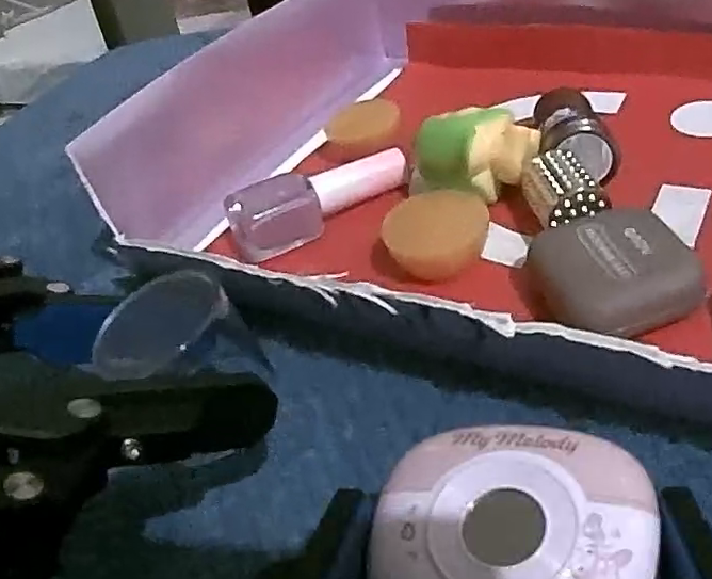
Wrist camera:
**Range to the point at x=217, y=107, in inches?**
12.3 inches

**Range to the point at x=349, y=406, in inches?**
7.8 inches

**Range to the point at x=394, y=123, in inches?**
11.8 inches

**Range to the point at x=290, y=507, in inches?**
7.0 inches

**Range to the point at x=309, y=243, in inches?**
10.4 inches

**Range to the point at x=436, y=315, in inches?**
6.5 inches

